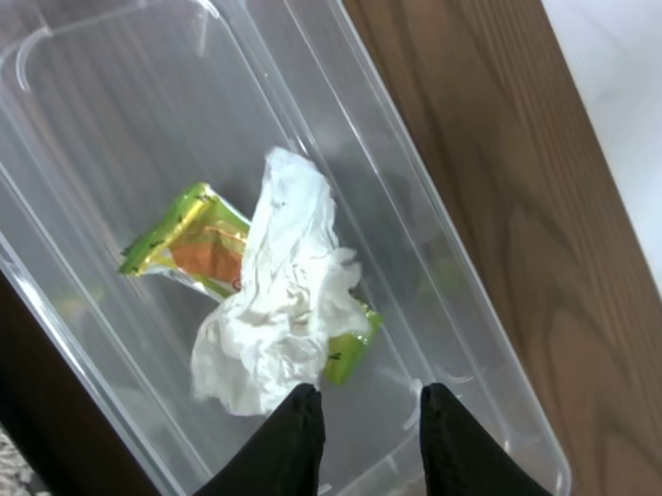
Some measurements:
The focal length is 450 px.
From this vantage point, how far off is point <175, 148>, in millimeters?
244
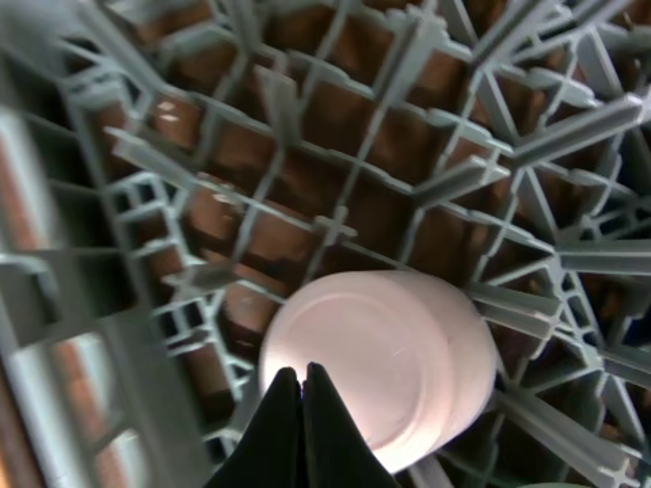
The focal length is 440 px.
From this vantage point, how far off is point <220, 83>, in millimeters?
228
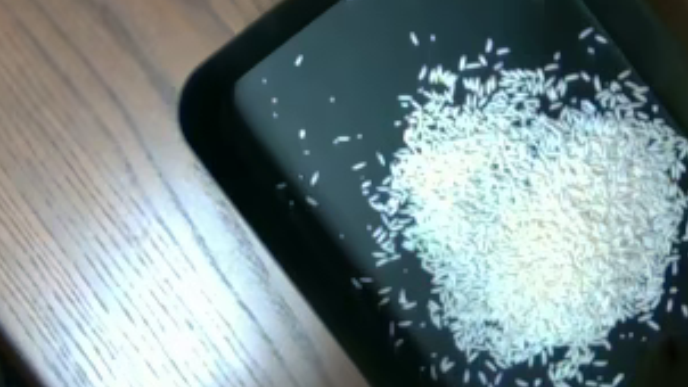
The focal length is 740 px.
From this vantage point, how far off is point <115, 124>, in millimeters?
363
